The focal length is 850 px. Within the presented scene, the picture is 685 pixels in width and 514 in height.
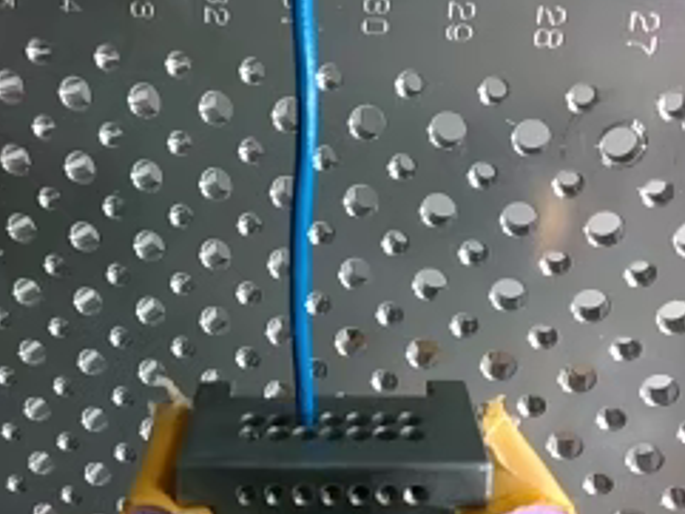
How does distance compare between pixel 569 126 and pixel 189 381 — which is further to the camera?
pixel 189 381

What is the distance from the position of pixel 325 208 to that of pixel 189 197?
3.8 centimetres

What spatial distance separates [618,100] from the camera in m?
0.200

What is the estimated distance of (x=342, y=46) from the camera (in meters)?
0.211

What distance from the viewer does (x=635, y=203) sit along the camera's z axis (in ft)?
0.676

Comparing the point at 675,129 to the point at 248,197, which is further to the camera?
the point at 248,197

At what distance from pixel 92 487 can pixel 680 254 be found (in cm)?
19.0

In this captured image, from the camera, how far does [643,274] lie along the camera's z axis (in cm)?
21.1

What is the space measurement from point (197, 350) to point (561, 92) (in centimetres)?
12.2

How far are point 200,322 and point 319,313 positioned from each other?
0.036 metres

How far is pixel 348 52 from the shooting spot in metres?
0.211

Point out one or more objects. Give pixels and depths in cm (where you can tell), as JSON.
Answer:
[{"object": "blue cable", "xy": [305, 205]}, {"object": "perforated worktop", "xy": [635, 234], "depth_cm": 20.8}]

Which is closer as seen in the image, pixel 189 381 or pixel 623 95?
pixel 623 95

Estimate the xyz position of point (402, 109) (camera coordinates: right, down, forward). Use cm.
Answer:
(1.5, -3.6, 21.2)

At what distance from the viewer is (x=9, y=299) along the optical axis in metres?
0.257

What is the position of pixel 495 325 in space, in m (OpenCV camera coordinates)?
(0.040, 0.018, 0.223)

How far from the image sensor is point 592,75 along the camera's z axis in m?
0.200

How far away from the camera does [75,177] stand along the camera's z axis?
0.239 m
